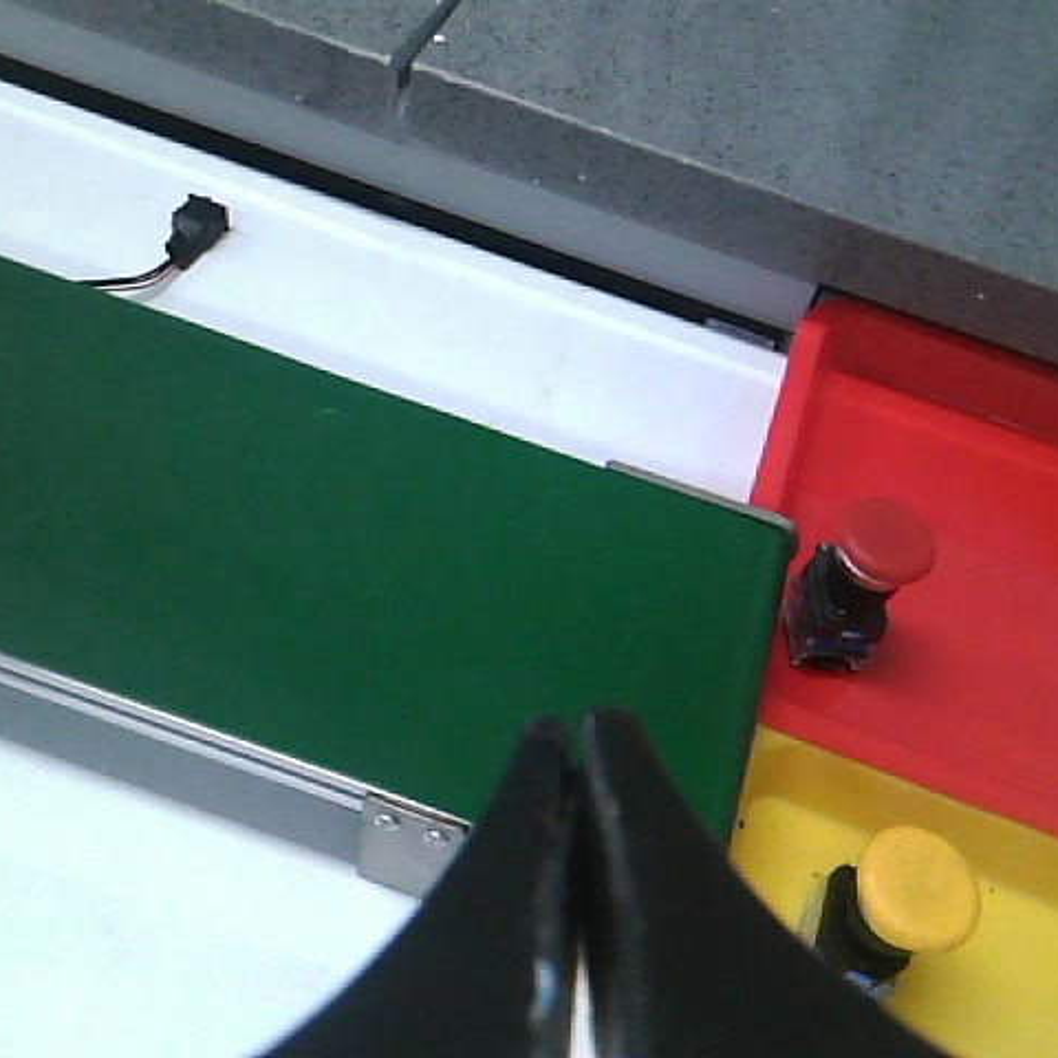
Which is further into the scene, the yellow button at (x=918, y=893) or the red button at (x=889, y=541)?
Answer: the red button
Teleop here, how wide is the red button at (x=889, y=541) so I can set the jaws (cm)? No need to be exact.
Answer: approximately 4 centimetres
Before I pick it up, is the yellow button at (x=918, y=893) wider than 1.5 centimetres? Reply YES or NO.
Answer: YES
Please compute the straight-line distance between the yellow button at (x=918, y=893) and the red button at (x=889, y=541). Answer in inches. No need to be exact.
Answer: approximately 5 inches
